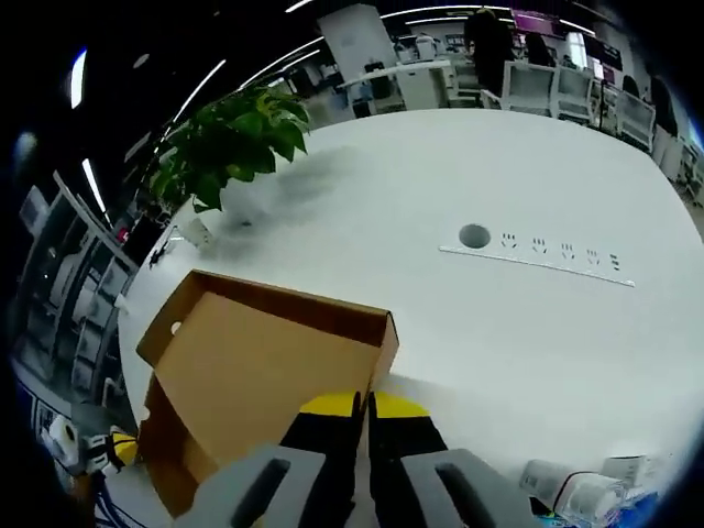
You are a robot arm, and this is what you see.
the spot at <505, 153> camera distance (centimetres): 34.5
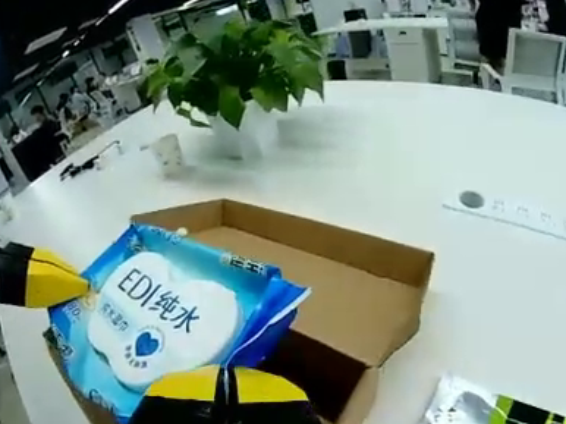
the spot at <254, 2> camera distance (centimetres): 505.9
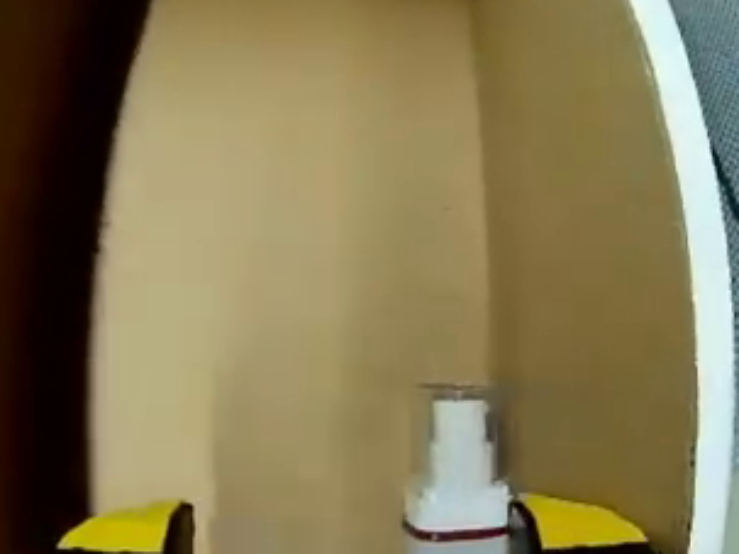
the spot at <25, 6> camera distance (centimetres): 10.5
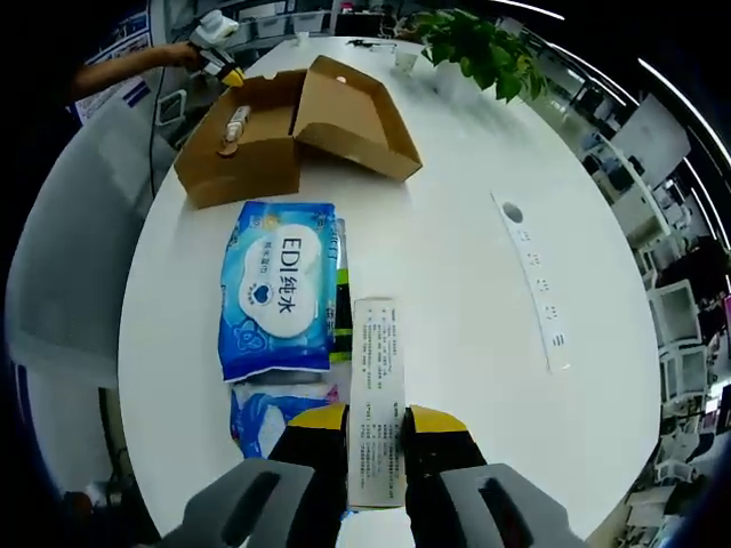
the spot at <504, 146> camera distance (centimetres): 42.8
